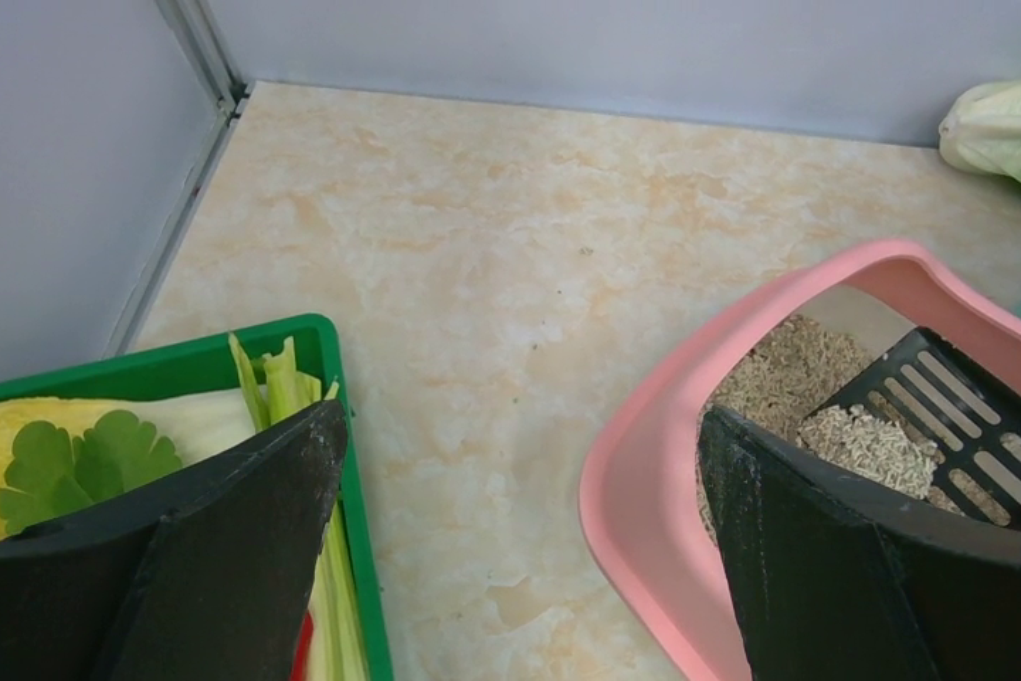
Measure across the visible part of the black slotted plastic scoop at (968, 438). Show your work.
Real span ≈ 6.9 cm
Edges: (935, 486), (1005, 386)
Span in pixels = sqrt((1005 - 935)^2 + (486 - 386)^2) = 122 px
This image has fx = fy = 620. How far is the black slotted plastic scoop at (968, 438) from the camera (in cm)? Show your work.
Depth = focal length * real span / span in pixels = 620 * 6.9 / 122 = 35.1 cm
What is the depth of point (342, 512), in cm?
36.9
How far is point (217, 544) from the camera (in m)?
0.088
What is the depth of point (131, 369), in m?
0.406
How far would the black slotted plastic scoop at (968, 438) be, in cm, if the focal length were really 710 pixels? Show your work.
Depth = focal length * real span / span in pixels = 710 * 6.9 / 122 = 40.2 cm
